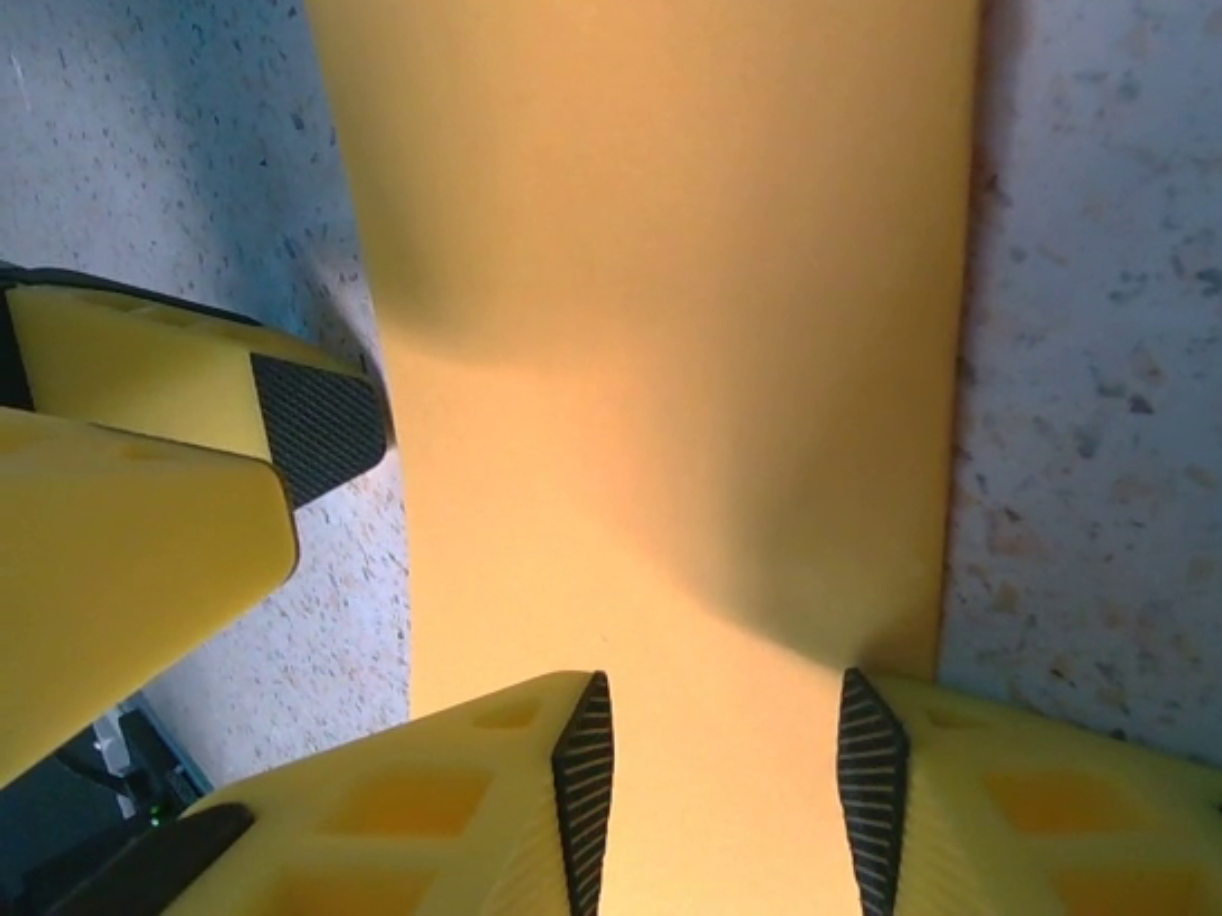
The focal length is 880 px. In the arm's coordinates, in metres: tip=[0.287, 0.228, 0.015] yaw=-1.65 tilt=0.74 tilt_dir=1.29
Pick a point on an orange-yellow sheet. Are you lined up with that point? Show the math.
Orange-yellow sheet: pixel (653, 83)
Spot straight below the gripper: (782, 674)
Gap right in the image ≈ -0.015 m
Gap up in the image ≈ 0.064 m
Image right, in the arm's axes = (cos(yaw), sin(yaw)) = (cos(-1.65), sin(-1.65)) = (-0.079, -0.997)
Image up, in the arm's axes = (-sin(yaw), cos(yaw)) = (0.997, -0.079)
Move = gap right × image right + gap up × image up = -0.015 × (-0.079, -0.997) + 0.064 × (0.997, -0.079) = (0.065, 0.010) m
New position = tip + move = (0.287, 0.228) + (0.065, 0.010) = (0.352, 0.238) m
Distance to move = √(0.065² + 0.010²) = 0.066 m
Lined up (within 0.02 m)? 0.066 ≥ 0.02, so no
